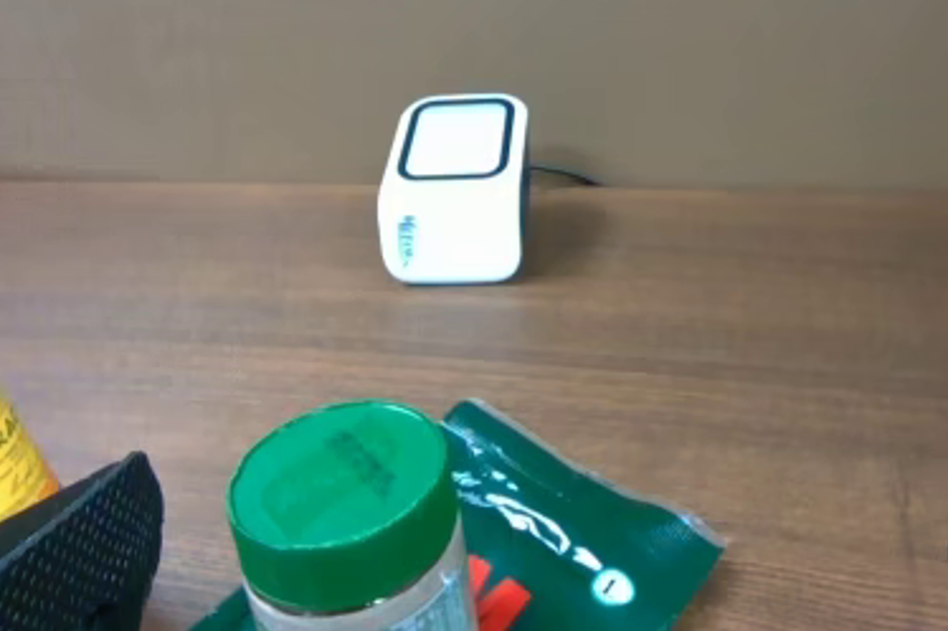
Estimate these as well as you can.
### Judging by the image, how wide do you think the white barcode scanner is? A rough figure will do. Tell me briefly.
Roughly 9cm.

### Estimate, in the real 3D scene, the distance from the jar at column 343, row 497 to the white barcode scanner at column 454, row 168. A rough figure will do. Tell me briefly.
31cm or so.

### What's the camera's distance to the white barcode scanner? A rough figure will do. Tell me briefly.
It's roughly 52cm from the lens.

